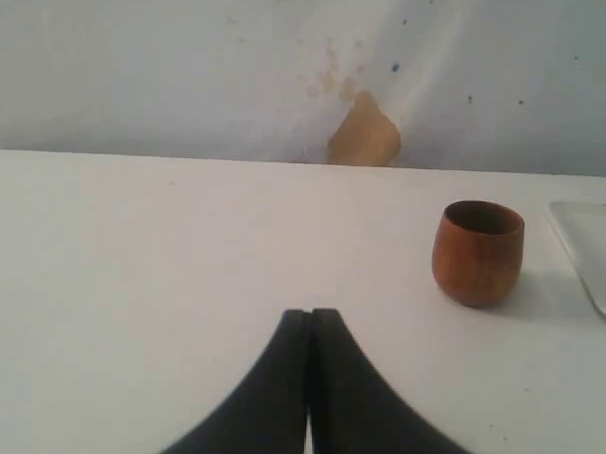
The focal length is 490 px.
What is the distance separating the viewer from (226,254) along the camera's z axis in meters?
0.514

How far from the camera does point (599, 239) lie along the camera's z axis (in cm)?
54.8

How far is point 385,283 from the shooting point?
1.543 feet

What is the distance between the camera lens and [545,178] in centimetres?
69.9

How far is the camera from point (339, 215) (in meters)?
0.593

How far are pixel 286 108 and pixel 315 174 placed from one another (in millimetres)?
111

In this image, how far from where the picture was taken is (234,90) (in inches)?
28.08

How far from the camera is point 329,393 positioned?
82 millimetres

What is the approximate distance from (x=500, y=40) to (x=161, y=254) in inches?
19.95

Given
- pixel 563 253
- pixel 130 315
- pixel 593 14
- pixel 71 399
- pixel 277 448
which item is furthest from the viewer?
pixel 593 14

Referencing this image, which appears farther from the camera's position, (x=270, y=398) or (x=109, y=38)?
(x=109, y=38)

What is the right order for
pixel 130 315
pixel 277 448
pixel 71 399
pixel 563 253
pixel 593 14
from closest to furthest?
pixel 277 448, pixel 71 399, pixel 130 315, pixel 563 253, pixel 593 14

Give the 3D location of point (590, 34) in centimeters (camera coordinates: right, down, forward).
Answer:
(36.9, -24.8, 62.7)

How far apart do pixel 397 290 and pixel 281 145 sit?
370 millimetres

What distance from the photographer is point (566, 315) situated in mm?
433

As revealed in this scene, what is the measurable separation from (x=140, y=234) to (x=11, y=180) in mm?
259

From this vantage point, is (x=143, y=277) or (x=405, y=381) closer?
(x=405, y=381)

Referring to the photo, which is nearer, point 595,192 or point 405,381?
point 405,381

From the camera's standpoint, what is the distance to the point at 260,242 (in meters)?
0.535

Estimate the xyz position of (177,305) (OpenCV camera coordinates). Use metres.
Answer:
(-0.111, 0.069, 0.439)

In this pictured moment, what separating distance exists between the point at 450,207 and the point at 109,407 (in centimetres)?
32.0

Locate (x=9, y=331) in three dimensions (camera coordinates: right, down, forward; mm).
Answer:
(-239, 85, 408)

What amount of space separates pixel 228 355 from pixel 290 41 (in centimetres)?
45.5
